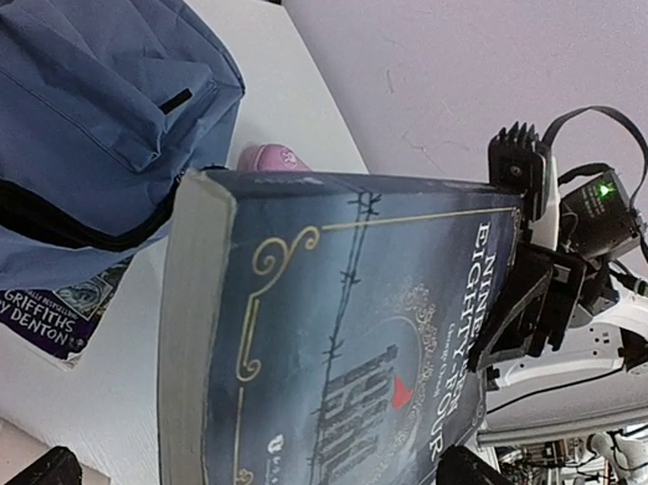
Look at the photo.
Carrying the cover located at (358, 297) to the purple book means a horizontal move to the left in the frame.
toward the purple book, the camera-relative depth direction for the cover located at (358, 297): farther
